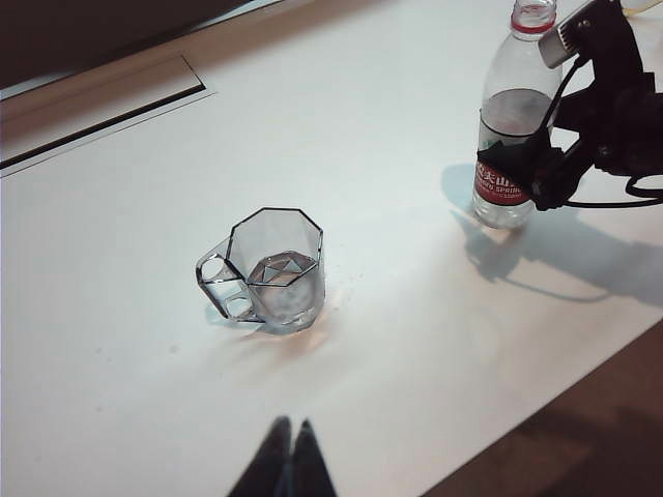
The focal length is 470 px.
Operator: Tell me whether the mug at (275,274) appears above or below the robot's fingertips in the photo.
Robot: above
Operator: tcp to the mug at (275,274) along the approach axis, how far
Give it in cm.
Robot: 33.5 cm
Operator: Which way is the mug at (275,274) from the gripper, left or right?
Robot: left
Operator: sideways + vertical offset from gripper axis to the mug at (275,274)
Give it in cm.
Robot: left 6.0 cm, down 17.1 cm
